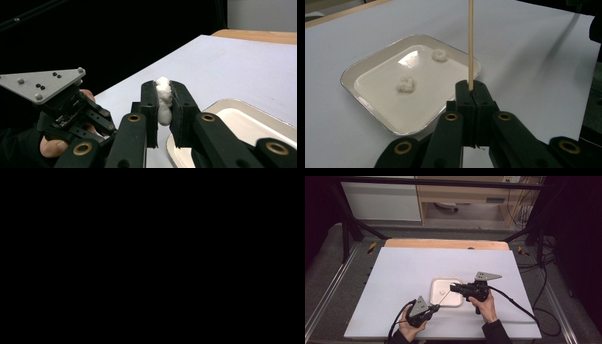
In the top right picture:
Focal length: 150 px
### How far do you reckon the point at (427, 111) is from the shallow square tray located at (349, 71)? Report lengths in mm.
Approx. 127 mm

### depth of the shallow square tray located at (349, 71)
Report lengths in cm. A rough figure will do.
Approx. 21 cm

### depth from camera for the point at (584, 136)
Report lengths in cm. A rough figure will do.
Approx. 33 cm

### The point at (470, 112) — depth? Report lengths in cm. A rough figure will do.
Approx. 8 cm

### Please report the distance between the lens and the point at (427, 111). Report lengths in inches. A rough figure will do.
Approx. 7 in

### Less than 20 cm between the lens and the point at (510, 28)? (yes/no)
No

